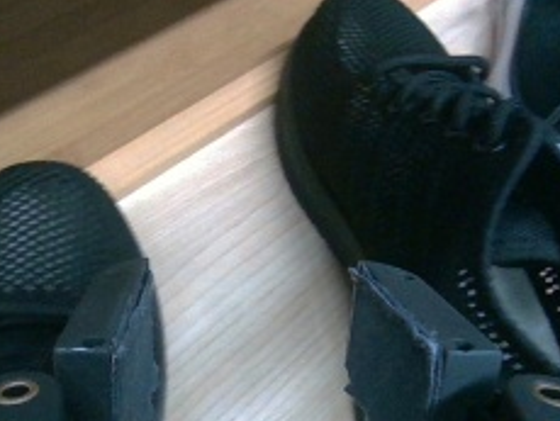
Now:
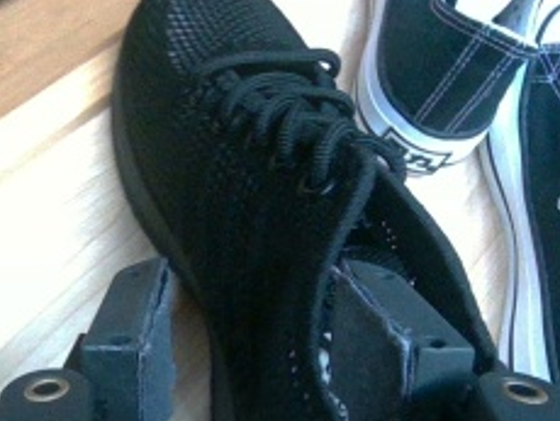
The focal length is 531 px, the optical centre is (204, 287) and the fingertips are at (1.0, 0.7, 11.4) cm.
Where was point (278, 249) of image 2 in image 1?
[451, 201]
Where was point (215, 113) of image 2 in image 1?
[390, 100]
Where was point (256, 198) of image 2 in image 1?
[433, 158]
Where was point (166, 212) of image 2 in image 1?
[330, 185]
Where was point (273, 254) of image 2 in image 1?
[445, 208]
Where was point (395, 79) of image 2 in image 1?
[527, 91]
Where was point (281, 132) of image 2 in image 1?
[458, 107]
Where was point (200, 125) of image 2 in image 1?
[376, 110]
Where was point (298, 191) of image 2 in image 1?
[472, 149]
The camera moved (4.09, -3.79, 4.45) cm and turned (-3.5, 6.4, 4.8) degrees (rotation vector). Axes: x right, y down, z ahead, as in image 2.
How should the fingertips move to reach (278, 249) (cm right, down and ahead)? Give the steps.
In image 1: (451, 201)
Lens distortion: small
Corrected for the turn = (451, 201) rotated by (3.5, -6.4, -4.8) degrees = (376, 154)
Parallax in x = 376 - 278 = 98 px
Pixels from centre = 376 - 204 = 172 px
Depth = (focal length * move right - pixels from centre * move ahead) / parallax = (531 * 4.09 - 172 * 4.45) / 98 = (2171.79 - 765.4) / 98 = 1406.39 / 98 = 14.4 cm
Right of the camera = (x - centre x) * depth / focal length = (278 - 204) * 14.4 / 531 = 2.0 cm
Down from the camera = (y - centre y) * depth / focal length = (249 - 287) * 14.4 / 531 = -1.0 cm
From the fingertips = (right, down, depth) - fingertips = (2.0, -1.0, 14.4) - (1.0, 0.7, 11.4) = (1.0, -1.7, 3.0) cm
Between the fingers? no
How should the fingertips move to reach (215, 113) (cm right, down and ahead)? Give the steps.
In image 1: (390, 100)
Lens distortion: small
Corrected for the turn = (390, 100) rotated by (3.5, -6.4, -4.8) degrees = (312, 57)
Parallax in x = 312 - 215 = 97 px
Pixels from centre = 312 - 204 = 108 px
Depth = (focal length * move right - pixels from centre * move ahead) / parallax = (531 * 4.09 - 108 * 4.45) / 97 = (2171.79 - 480.6) / 97 = 1691.19 / 97 = 17.4 cm
Right of the camera = (x - centre x) * depth / focal length = (215 - 204) * 17.4 / 531 = 0.4 cm
Down from the camera = (y - centre y) * depth / focal length = (113 - 287) * 17.4 / 531 = -5.7 cm
From the fingertips = (right, down, depth) - fingertips = (0.4, -5.7, 17.4) - (1.0, 0.7, 11.4) = (-0.6, -6.4, 6.0) cm
Between the fingers? no
